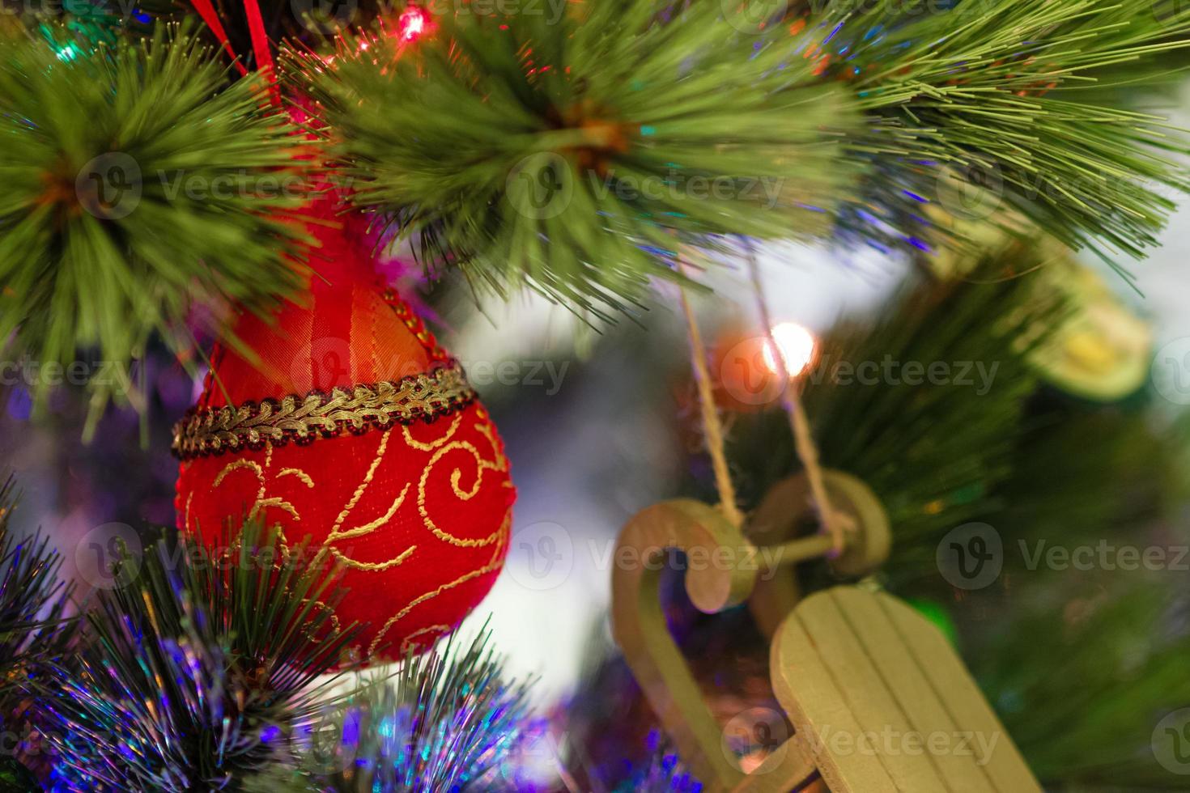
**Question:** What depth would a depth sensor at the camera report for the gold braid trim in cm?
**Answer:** 24.5 centimetres.

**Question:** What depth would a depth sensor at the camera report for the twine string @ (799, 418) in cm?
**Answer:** 31.1 centimetres.

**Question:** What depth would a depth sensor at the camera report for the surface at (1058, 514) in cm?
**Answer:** 38.2 centimetres.

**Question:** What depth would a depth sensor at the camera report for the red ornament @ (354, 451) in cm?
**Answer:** 24.4 centimetres.

